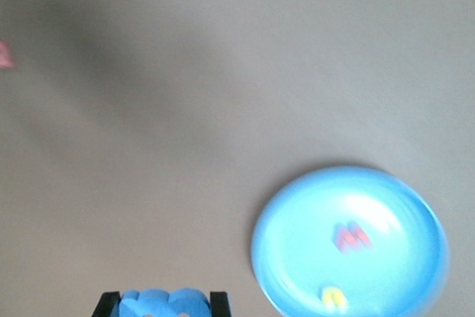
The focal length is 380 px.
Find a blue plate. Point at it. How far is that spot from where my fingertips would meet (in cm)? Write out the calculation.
Where the fingertips would meet: pixel (164, 309), depth ≈ 16.4 cm
Blue plate: pixel (349, 247), depth ≈ 42.7 cm
Forward = object depth - fingertip depth = 42.7 - 16.4 = 26.3 cm
Right of the fingertips ≈ 19.0 cm
Down from the fingertips ≈ 2.7 cm
Distance = sqrt(forward^2 + right^2 + down^2) = sqrt(26.3^2 + 19.0^2 + 2.7^2) = 32.6 cm
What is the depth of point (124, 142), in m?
0.450
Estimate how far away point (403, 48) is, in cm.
37.7
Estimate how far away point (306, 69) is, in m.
0.396
